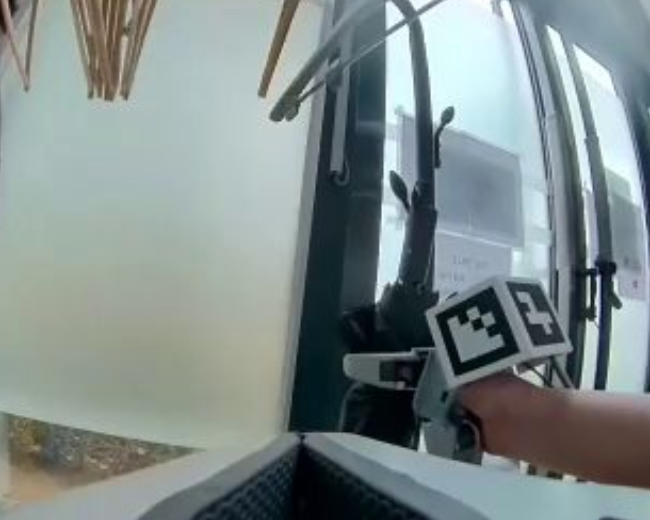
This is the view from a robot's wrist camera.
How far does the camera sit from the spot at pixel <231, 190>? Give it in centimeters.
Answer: Roughly 63.8 cm from the viewpoint.
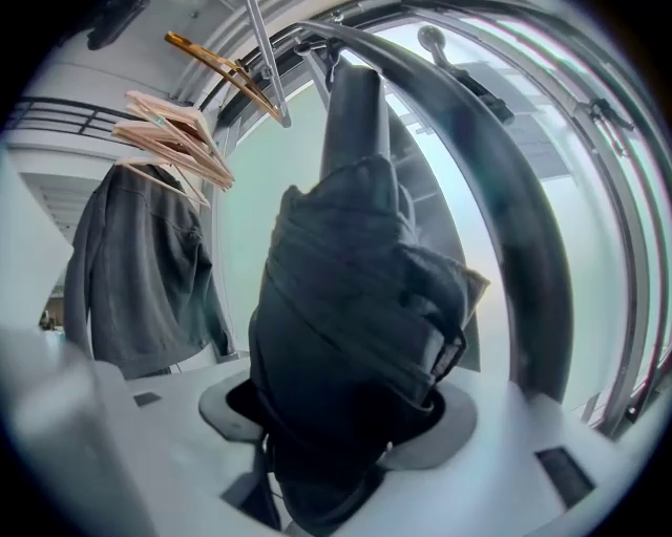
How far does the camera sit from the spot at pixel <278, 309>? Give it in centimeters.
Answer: Roughly 8.2 cm from the viewpoint.
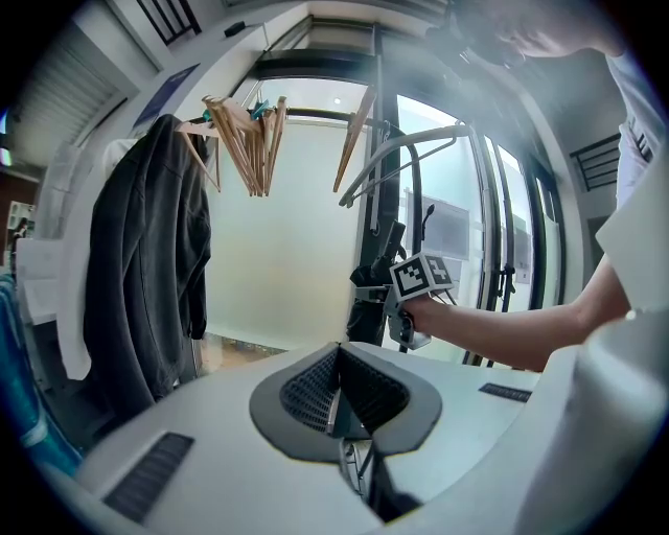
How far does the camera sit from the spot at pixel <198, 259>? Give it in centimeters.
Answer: Roughly 45.0 cm from the viewpoint.
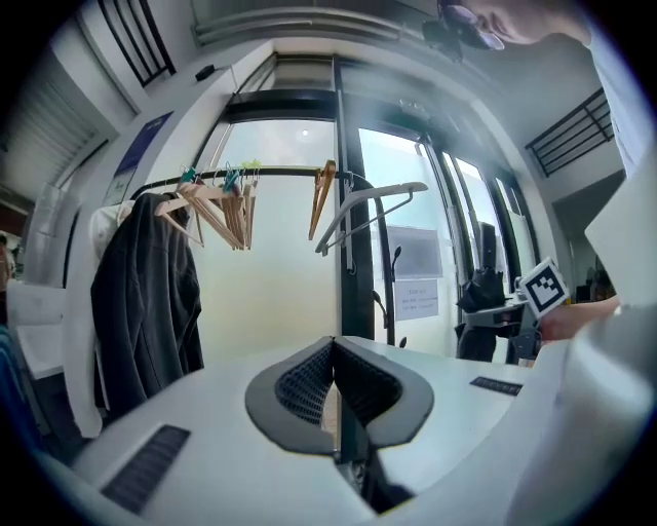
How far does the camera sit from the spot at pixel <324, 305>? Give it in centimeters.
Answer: Roughly 68.8 cm from the viewpoint.
